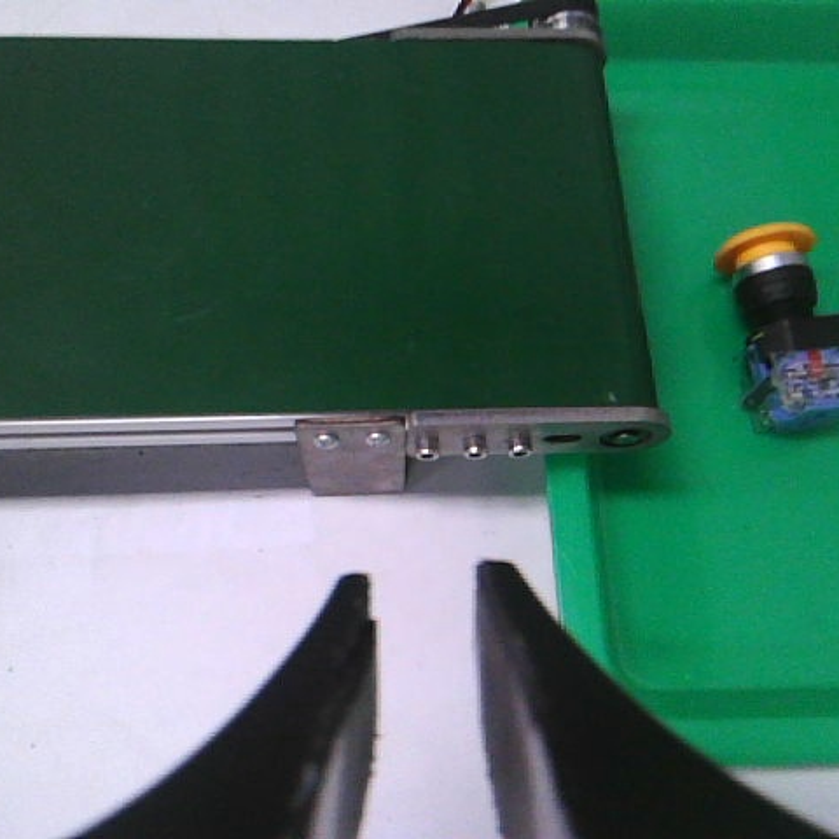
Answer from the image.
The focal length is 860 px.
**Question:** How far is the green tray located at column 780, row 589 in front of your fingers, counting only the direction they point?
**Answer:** roughly 165 millimetres

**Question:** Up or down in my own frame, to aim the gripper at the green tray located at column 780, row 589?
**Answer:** down

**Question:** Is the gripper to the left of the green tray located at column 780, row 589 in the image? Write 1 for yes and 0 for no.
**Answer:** 1

